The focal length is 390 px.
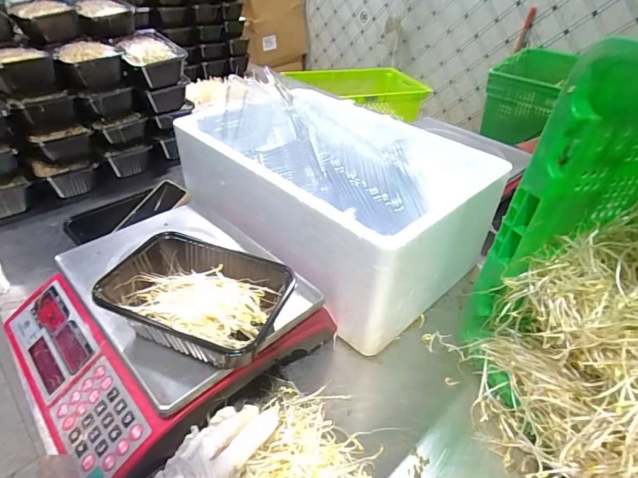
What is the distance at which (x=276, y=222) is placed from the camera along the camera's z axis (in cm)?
58.1

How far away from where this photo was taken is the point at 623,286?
0.438 meters

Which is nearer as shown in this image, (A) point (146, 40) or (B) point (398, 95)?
(A) point (146, 40)

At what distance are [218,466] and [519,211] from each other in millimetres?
397

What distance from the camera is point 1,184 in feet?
2.510

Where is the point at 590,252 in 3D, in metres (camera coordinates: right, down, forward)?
(0.306, 0.015, 0.444)

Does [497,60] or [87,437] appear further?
[497,60]

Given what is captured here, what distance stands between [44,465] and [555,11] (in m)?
2.127

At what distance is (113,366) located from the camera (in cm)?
43.9

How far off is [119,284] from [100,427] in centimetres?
14.5

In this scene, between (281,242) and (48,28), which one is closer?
(281,242)

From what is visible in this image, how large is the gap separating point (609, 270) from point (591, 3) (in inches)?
65.22

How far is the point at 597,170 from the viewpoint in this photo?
414 mm

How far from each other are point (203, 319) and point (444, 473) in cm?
31.2

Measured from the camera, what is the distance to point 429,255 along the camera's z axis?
51.1cm

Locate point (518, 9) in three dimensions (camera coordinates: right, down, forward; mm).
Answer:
(892, -1031, 1764)

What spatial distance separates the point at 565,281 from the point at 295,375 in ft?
1.136

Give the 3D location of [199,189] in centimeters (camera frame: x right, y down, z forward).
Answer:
(-21.8, -9.0, 72.2)

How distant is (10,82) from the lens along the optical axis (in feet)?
2.431

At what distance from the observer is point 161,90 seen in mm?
909

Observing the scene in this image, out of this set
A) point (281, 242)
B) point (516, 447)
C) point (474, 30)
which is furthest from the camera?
point (474, 30)

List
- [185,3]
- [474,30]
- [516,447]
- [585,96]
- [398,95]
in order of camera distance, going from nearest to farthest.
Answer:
[585,96], [516,447], [185,3], [398,95], [474,30]

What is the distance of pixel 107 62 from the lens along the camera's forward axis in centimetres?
80.9
